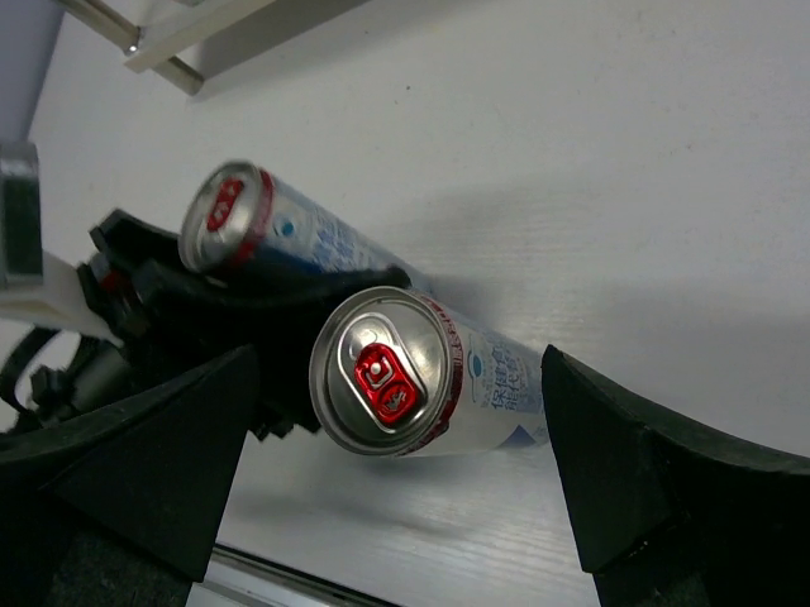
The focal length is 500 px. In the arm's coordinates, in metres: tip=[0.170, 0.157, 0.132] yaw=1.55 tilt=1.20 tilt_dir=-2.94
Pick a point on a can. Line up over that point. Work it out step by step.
Can: at (411, 380)
Spot straight below the gripper: (397, 362)
Error right in the image ≈ 0.006 m
Error up in the image ≈ -0.006 m
Image right, in the arm's axes = (cos(yaw), sin(yaw)) = (cos(1.55), sin(1.55)) = (0.021, 1.000)
Image up, in the arm's axes = (-sin(yaw), cos(yaw)) = (-1.000, 0.021)
Move = error right * image right + error up * image up = 0.006 * (0.021, 1.000) + (-0.006) * (-1.000, 0.021) = (0.006, 0.006) m
Target = tip + move = (0.170, 0.157) + (0.006, 0.006) = (0.176, 0.163) m
Length of the move = sqrt(0.006^2 + 0.006^2) = 0.008 m
Already lined up (within 0.02 m)? 0.008 < 0.02, so yes
